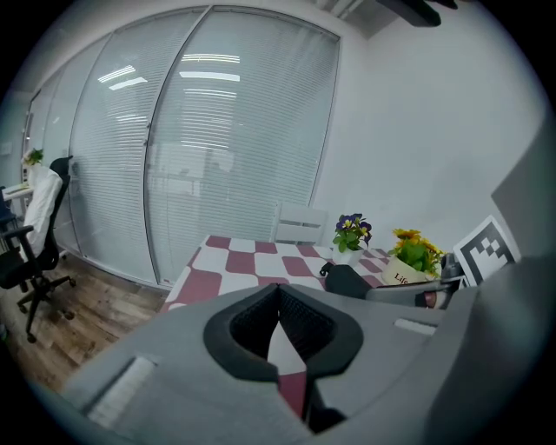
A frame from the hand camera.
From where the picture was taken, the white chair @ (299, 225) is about 83 centimeters away.
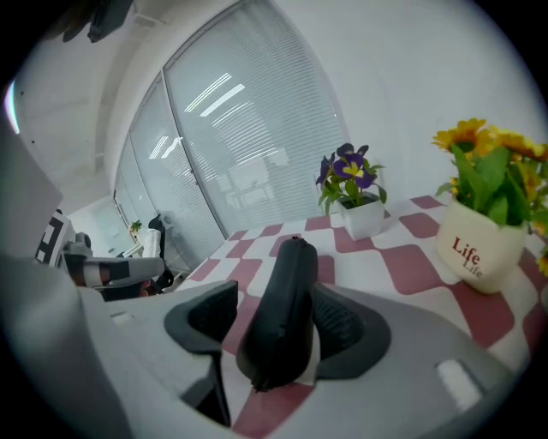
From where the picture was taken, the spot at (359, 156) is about 16 centimeters away.
